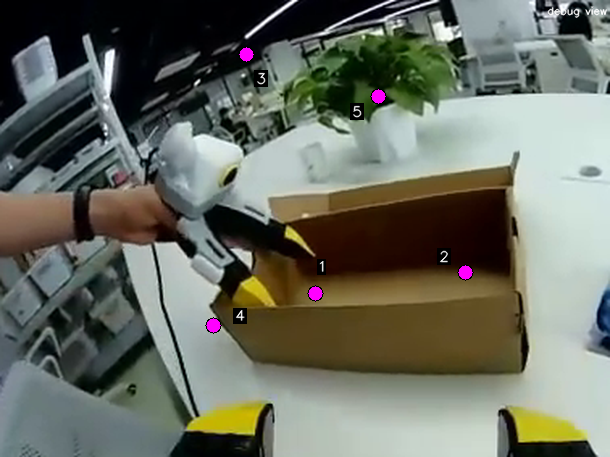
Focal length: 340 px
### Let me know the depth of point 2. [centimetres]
33.6

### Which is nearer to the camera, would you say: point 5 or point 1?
point 1

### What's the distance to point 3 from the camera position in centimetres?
546.4

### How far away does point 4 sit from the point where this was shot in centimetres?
47.7

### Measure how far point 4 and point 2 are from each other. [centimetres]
35.2

